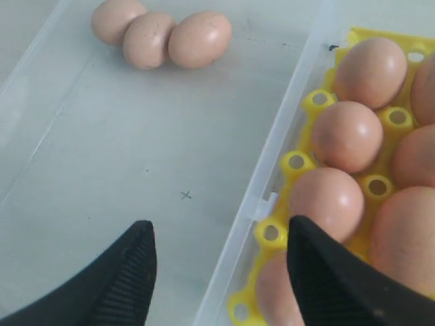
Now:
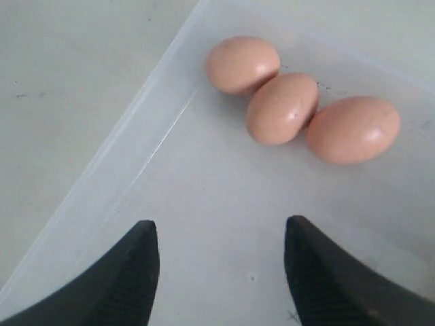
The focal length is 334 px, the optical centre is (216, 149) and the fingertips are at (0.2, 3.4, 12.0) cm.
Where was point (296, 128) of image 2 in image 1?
[160, 47]
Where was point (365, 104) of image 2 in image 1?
[203, 13]
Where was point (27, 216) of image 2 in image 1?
out of view
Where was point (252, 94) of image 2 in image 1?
[125, 32]
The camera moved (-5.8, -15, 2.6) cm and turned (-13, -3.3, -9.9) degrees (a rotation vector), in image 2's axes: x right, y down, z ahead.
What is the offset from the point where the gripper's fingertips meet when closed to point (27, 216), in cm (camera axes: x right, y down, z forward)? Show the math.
In image 1: out of view, so can't triangulate
Depth ≈ 31.4 cm
Right of the camera ≈ -17.5 cm
Down from the camera ≈ 6.3 cm
From the fingertips = (right, down, depth) - fingertips = (-17.5, 6.3, 31.4) - (0.2, 3.4, 12.0) = (-17.7, 2.9, 19.4) cm
Between the fingers? no
